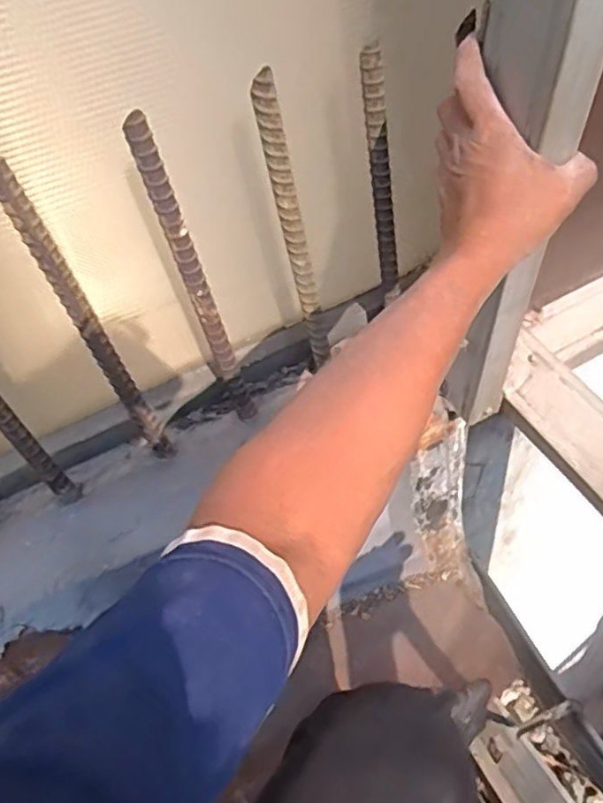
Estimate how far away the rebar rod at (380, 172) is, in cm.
63.2
